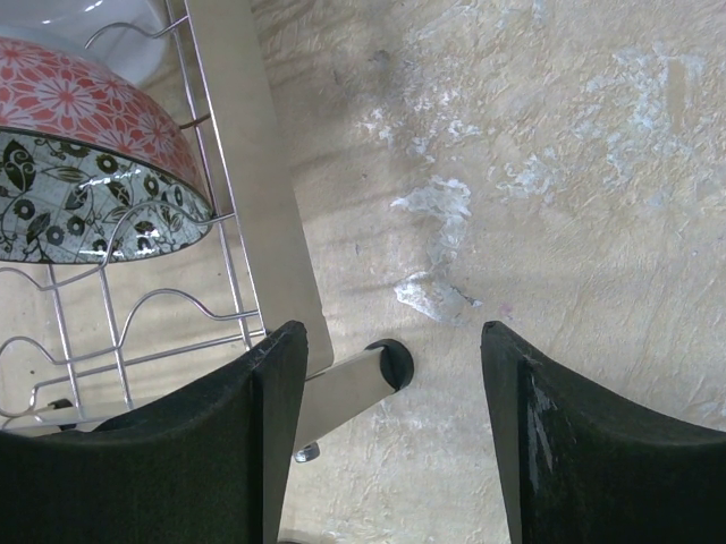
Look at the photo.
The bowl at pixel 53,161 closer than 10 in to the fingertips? Yep
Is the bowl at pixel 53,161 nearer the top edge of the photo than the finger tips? Yep
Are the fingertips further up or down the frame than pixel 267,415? Up
